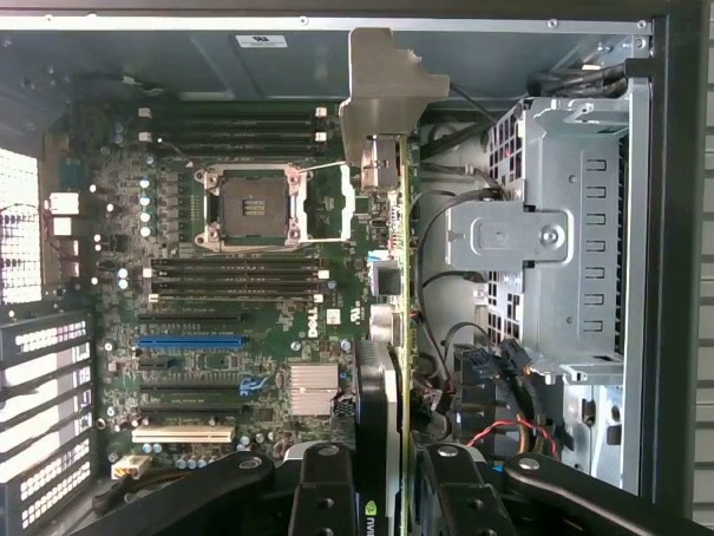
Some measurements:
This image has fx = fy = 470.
Input: I need the actual distance from the gpu at (374,419) to the motherboard at (255,283), not the on-screen one.
Options: 295 mm | 186 mm | 74 mm | 117 mm
Output: 295 mm
Input: Of the two, the drive cage at (561,248) and the gpu at (374,419), which one is farther back?
Options: the gpu | the drive cage
Output: the drive cage
Input: how far away is the motherboard at (255,283) from the camera in this shot
Options: 758 mm | 403 mm
Output: 403 mm
Input: Is the CPU socket at (256,207) nearer to the camera than the point at (447,475), or the other way round?
Options: the point at (447,475) | the CPU socket at (256,207)
Output: the point at (447,475)
